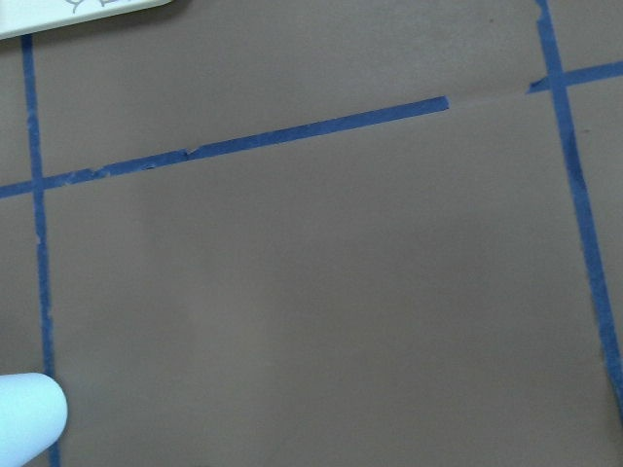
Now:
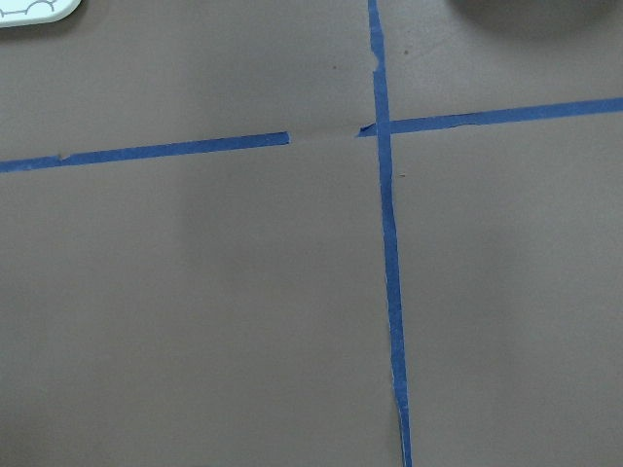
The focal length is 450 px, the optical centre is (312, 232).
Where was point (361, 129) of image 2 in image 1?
[531, 85]
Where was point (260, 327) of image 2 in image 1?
[441, 313]
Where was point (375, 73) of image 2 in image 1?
[539, 22]
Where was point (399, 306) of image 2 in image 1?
[602, 276]
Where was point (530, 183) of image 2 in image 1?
out of view
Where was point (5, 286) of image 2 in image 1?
[142, 296]
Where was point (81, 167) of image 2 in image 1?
[212, 159]
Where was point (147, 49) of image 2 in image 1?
[271, 23]
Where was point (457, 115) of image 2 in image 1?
out of view
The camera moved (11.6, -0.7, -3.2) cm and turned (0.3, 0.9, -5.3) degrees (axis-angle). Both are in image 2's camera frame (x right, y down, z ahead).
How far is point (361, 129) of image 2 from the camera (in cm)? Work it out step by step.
In image 1: (531, 85)
Lens distortion: small
Without the rotation = (531, 85) rotated by (-0.3, -0.9, 5.3) degrees = (534, 109)
Parallax in x = 534 − 361 = 173 px
Pixels from centre = 534 − 312 = 222 px
Depth = (focal length × move right − pixels from centre × move ahead) ÷ parallax = (450 × 11.6 − 222 × (-3.2)) ÷ 173 = (5220 − (-710.4)) ÷ 173 = 5930.4 ÷ 173 = 34.3 cm
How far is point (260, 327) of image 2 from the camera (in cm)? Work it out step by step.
In image 1: (441, 313)
Lens distortion: small
Without the rotation = (441, 313) rotated by (-0.3, -0.9, 5.3) degrees = (425, 326)
Parallax in x = 425 − 260 = 165 px
Pixels from centre = 425 − 312 = 113 px
Depth = (focal length × move right − pixels from centre × move ahead) ÷ parallax = (450 × 11.6 − 113 × (-3.2)) ÷ 165 = (5220 − (-361.6)) ÷ 165 = 5581.6 ÷ 165 = 33.8 cm
